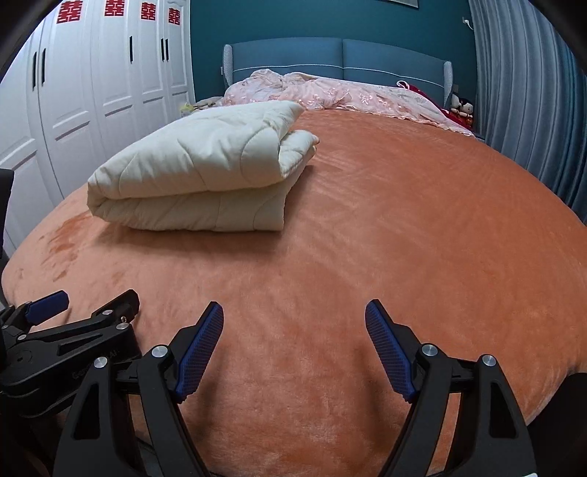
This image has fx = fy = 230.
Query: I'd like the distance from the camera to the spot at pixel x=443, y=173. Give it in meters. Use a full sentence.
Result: The spot at pixel x=443, y=173 appears at a camera distance of 0.372 meters.
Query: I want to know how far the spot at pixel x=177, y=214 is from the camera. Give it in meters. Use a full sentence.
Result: Seen from the camera, the spot at pixel x=177, y=214 lies at a depth of 0.208 meters.
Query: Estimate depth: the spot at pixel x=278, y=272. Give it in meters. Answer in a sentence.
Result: The camera's distance to the spot at pixel x=278, y=272 comes out to 0.177 meters.
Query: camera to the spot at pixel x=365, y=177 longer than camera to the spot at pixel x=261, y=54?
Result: no
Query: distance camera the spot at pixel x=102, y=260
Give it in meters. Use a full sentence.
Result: The distance from the camera to the spot at pixel x=102, y=260 is 0.188 meters.
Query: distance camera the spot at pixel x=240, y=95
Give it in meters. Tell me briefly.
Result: The depth of the spot at pixel x=240, y=95 is 1.234 meters.
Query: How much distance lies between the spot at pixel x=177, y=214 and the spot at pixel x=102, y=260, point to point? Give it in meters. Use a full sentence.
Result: The segment joining the spot at pixel x=177, y=214 and the spot at pixel x=102, y=260 has a length of 0.110 meters.
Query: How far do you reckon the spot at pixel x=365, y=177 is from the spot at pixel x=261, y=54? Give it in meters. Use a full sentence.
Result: The distance of the spot at pixel x=365, y=177 from the spot at pixel x=261, y=54 is about 1.794 meters.
